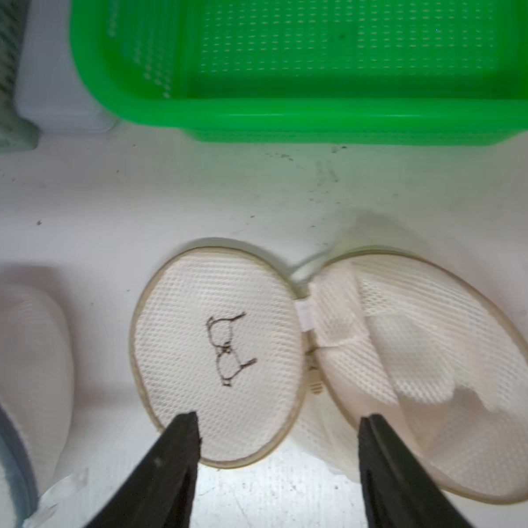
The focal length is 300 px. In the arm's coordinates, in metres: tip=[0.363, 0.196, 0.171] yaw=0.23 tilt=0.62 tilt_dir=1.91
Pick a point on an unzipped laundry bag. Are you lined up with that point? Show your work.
Unzipped laundry bag: pixel (402, 365)
Going straight down, the gripper lands at: (302, 358)
Offset right in the image ~ 0.083 m
Offset up in the image ~ -0.003 m
Image right, in the arm's axes = (cos(yaw), sin(yaw)) = (cos(0.23), sin(0.23)) = (0.974, 0.228)
Image up, in the arm's axes = (-sin(yaw), cos(yaw)) = (-0.228, 0.974)
Move = offset right * image right + offset up * image up = 0.083 * (0.974, 0.228) + (-0.003) * (-0.228, 0.974) = (0.082, 0.016) m
Goal = tip + move = (0.363, 0.196) + (0.082, 0.016) = (0.445, 0.212) m
Length of the move = sqrt(0.082**2 + 0.016**2) = 0.084 m
Lined up (within 0.02 m)? 0.084 >= 0.02, so no
